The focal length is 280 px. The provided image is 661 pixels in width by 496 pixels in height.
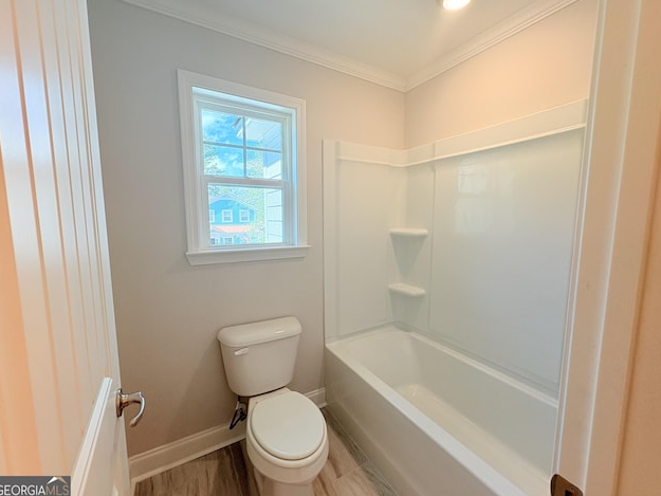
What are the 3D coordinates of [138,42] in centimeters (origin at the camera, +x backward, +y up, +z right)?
(-131, 97, -91)

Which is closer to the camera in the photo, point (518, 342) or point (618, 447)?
point (618, 447)

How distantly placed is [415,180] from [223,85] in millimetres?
1436

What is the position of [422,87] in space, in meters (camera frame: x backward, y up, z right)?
(-2.01, 1.18, 0.67)

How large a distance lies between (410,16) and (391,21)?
100 millimetres

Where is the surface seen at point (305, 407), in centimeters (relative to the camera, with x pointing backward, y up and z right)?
(-142, -82, -13)

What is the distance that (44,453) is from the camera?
31 centimetres

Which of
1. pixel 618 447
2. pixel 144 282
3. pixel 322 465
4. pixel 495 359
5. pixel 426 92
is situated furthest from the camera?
pixel 426 92

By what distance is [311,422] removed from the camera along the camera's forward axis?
131 cm

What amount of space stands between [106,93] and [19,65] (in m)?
1.27

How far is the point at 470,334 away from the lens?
1814 millimetres

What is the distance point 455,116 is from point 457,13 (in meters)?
0.55

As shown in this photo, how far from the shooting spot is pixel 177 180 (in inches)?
56.7

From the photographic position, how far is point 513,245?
1553 mm

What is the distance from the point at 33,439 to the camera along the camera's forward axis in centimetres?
29

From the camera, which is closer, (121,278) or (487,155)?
(121,278)

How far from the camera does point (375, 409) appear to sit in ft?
4.99

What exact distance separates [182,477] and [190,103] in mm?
1983

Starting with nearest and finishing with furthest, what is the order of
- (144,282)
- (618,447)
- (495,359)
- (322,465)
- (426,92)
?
(618,447), (322,465), (144,282), (495,359), (426,92)

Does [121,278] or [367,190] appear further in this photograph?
[367,190]

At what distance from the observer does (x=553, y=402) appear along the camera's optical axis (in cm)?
141

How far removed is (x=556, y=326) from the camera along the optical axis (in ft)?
4.60

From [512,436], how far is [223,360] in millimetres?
1682
